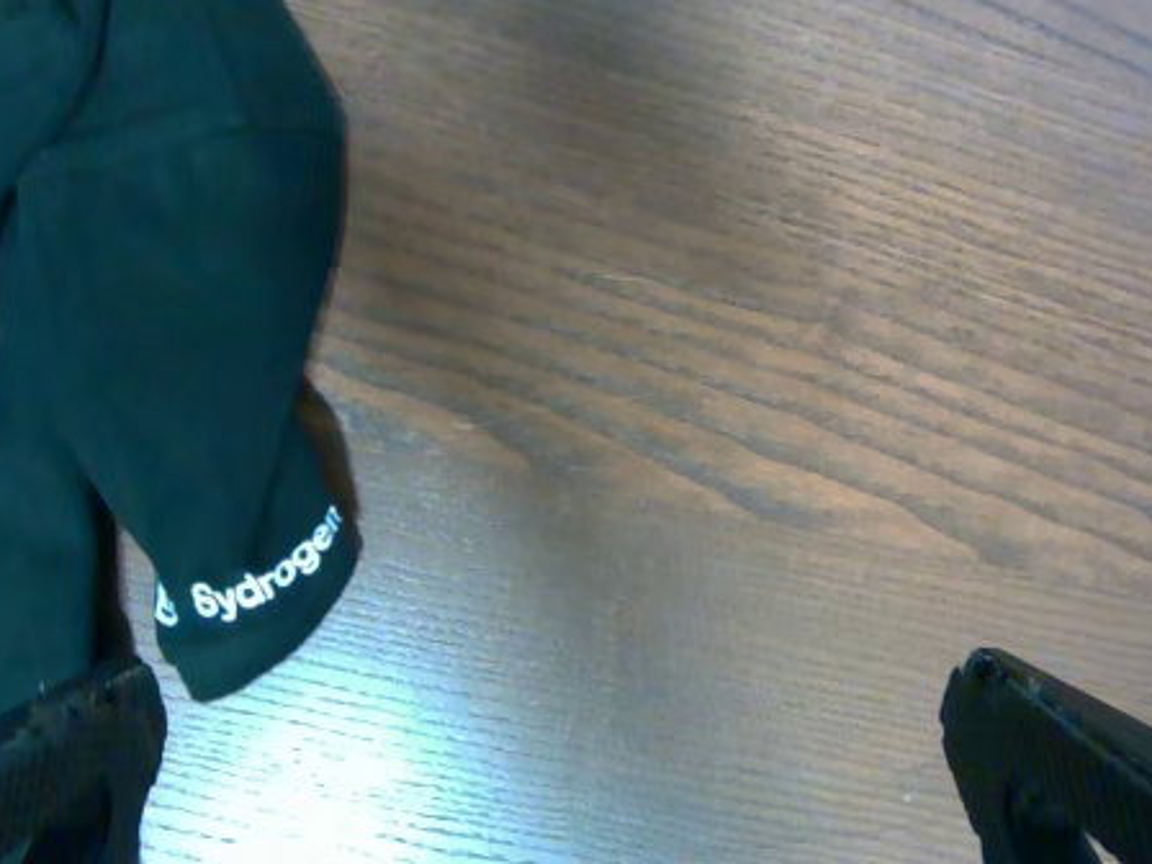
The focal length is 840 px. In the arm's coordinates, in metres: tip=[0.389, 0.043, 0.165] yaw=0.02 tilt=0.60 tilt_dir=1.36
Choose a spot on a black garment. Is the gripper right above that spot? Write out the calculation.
Black garment: pixel (39, 129)
Spot straight below the gripper: (468, 573)
Offset right in the image ≈ -0.129 m
Offset up in the image ≈ 0.130 m
Image right, in the arm's axes = (cos(yaw), sin(yaw)) = (cos(0.02), sin(0.02)) = (1.000, 0.020)
Image up, in the arm's axes = (-sin(yaw), cos(yaw)) = (-0.020, 1.000)
Move = offset right · image right + offset up · image up = -0.129 · (1.000, 0.020) + 0.130 · (-0.020, 1.000) = (-0.132, 0.127) m
New position = tip + move = (0.389, 0.043) + (-0.132, 0.127) = (0.257, 0.170) m
Length of the move = √((-0.132)² + 0.127²) = 0.183 m
Lined up (within 0.02 m)? 0.183 ≥ 0.02, so no
